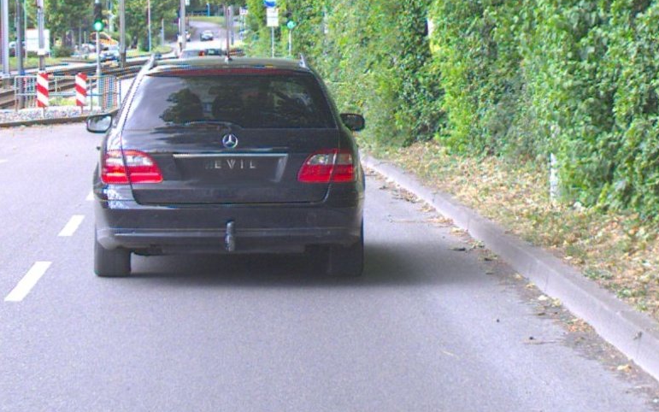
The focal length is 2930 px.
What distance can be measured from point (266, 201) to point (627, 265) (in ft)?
7.63

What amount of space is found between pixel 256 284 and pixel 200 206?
118 cm

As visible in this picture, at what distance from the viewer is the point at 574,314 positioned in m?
17.1

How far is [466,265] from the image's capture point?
20.7 m

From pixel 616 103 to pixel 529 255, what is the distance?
1.84 m

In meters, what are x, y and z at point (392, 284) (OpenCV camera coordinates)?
(0.41, 0.51, 19.16)

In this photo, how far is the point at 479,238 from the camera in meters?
23.8

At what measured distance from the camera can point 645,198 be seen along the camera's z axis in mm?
21621

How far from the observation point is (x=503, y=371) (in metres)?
14.2

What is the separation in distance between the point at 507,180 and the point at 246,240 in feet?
37.6

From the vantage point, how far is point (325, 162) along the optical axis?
18124 millimetres

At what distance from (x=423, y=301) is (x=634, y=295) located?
6.50 feet

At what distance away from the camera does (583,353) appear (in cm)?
1500

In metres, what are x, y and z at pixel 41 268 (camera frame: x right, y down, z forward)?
(-2.01, 0.44, 20.43)

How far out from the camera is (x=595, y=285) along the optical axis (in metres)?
17.3

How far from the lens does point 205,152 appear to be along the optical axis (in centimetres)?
1804

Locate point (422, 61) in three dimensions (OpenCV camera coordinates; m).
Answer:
(1.26, -1.94, 39.42)
